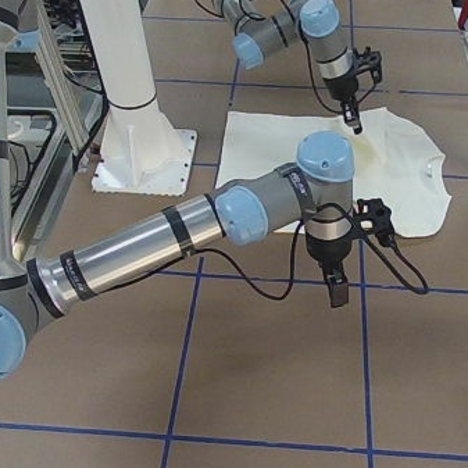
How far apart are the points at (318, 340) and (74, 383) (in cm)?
53.5
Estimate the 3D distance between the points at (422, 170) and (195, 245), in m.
0.926
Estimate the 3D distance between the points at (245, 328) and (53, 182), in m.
1.881
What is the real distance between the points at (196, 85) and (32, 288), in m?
1.208
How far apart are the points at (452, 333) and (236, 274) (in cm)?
52.1
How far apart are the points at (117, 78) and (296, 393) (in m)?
0.833
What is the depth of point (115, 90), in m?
1.232
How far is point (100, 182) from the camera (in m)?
1.418
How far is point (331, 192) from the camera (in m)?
0.681
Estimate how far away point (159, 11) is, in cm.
198.6
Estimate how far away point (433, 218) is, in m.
1.353
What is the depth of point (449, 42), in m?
1.870
